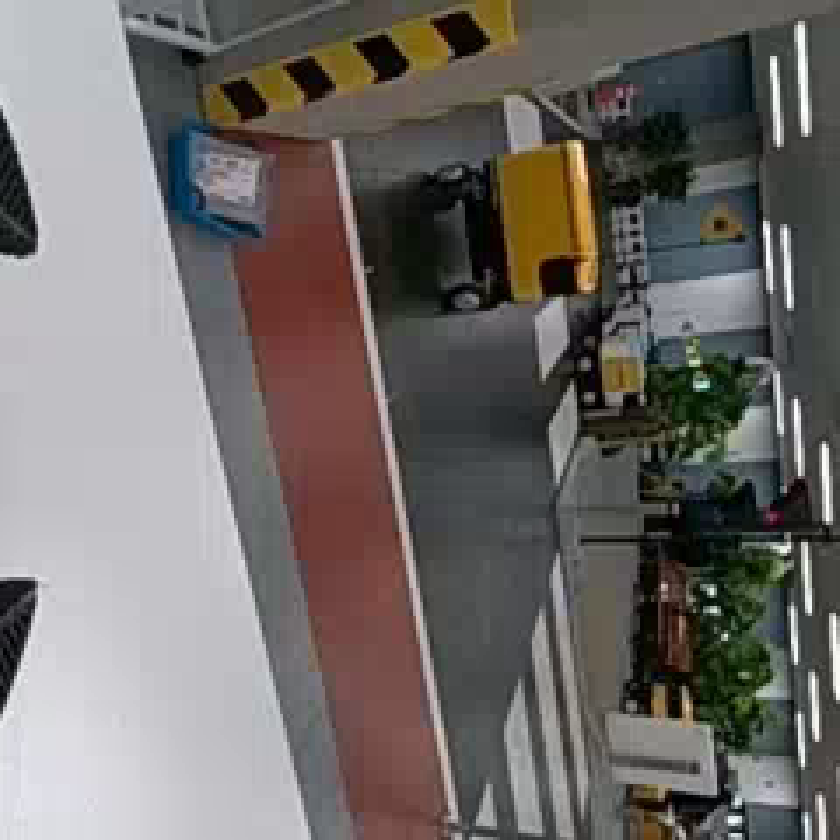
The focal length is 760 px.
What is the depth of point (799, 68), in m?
8.681
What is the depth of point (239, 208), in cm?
187.6
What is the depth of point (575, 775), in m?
5.985
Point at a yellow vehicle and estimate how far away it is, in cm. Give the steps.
Pixel: (526, 194)
Opposite edges: (503, 160), (527, 301)
Size in the image = √((527 − 503)² + (301 − 160)²) = 143 px
Real size ≈ 69.1 cm
Distance from the camera = focal length × real size / size in the image = 760 × 69.1 / 143 = 367.2 cm
